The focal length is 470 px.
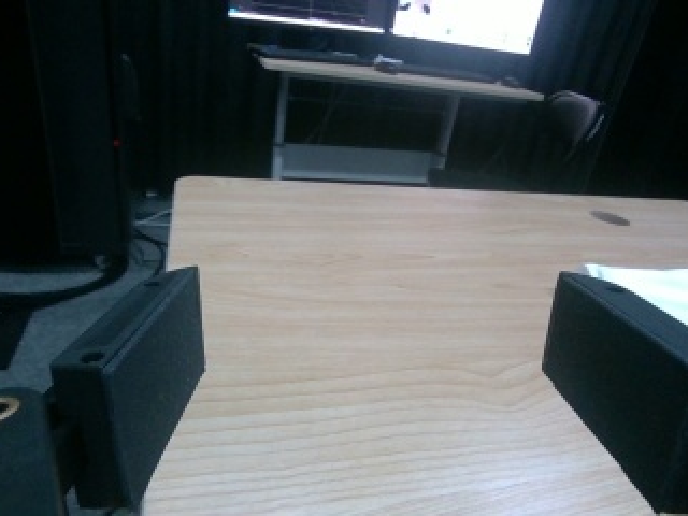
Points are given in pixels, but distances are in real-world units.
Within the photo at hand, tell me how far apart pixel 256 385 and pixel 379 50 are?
186.7cm

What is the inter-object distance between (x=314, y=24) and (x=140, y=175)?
976 mm

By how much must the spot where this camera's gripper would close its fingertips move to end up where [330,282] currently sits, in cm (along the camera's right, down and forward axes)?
(-1.7, 1.2, 25.8)

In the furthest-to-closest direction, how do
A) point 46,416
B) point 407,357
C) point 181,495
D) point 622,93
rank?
point 622,93
point 407,357
point 181,495
point 46,416

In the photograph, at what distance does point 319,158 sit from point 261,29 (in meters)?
0.559

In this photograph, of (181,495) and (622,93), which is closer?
(181,495)

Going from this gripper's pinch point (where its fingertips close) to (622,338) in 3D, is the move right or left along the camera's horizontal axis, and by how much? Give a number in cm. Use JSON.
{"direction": "right", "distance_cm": 4.1}

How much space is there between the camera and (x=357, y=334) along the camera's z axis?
316 mm

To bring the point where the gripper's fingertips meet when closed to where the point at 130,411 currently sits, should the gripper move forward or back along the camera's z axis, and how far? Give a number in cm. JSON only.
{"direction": "back", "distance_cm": 4.6}

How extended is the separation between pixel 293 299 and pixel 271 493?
15.6 cm

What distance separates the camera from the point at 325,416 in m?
0.247

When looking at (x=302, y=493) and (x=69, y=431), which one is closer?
(x=69, y=431)

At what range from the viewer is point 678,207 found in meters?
0.723

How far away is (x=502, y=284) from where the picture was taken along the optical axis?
413 millimetres

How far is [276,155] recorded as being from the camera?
1911 millimetres

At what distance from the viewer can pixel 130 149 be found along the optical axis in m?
1.398

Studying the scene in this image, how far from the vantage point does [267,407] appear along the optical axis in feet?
0.810

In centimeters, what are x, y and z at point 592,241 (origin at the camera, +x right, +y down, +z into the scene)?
(28.3, -1.8, 54.0)

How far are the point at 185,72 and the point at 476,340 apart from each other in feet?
6.233

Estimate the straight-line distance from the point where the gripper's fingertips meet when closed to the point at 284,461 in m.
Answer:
0.141

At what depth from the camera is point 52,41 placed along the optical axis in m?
1.149

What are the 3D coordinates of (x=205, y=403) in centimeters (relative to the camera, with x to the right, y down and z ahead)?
(-7.3, 7.6, 24.2)

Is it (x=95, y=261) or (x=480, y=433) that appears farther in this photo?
(x=95, y=261)

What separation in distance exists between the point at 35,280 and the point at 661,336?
170.8 cm

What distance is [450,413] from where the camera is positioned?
26.4cm

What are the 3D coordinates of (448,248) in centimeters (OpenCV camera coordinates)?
(10.3, -0.9, 46.5)

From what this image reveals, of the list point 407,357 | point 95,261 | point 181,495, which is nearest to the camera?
point 181,495
